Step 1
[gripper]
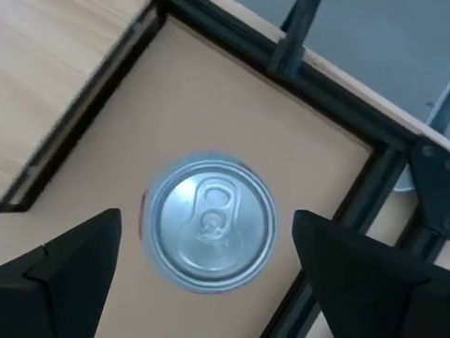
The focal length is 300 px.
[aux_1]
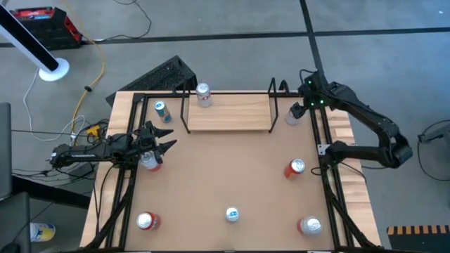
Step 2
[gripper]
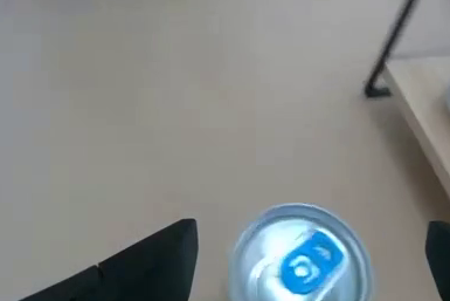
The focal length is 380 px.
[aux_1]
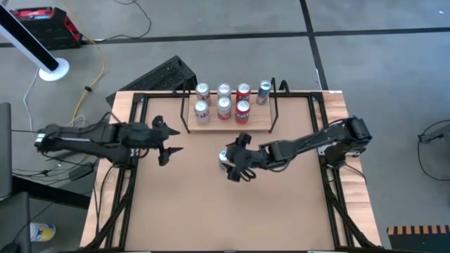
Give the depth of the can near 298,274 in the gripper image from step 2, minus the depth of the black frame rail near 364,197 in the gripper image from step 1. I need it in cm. -11.3 cm.
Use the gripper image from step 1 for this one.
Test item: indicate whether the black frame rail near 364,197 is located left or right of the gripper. Right.
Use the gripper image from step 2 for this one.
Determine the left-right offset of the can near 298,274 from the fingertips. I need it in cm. Left 0.4 cm.
